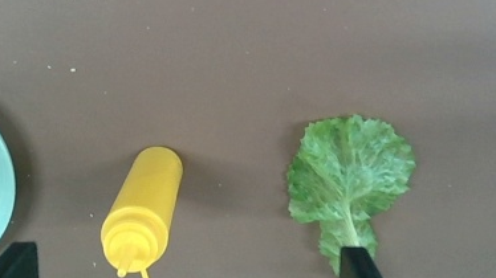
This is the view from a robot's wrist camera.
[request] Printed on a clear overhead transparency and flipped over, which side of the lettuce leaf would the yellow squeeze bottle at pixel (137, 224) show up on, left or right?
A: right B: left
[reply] A
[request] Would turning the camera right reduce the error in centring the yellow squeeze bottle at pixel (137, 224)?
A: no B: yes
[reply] A
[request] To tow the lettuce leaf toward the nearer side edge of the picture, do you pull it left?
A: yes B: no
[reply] B
